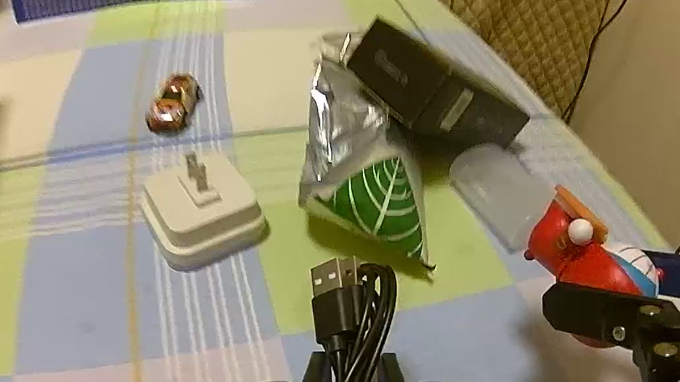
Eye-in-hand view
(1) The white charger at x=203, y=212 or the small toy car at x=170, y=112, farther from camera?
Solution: the small toy car
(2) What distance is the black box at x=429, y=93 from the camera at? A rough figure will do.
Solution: It's roughly 11 inches from the lens.
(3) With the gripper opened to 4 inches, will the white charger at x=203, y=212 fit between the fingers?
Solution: Yes
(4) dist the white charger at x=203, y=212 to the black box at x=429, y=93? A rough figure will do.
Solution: Straight line: 6 inches.
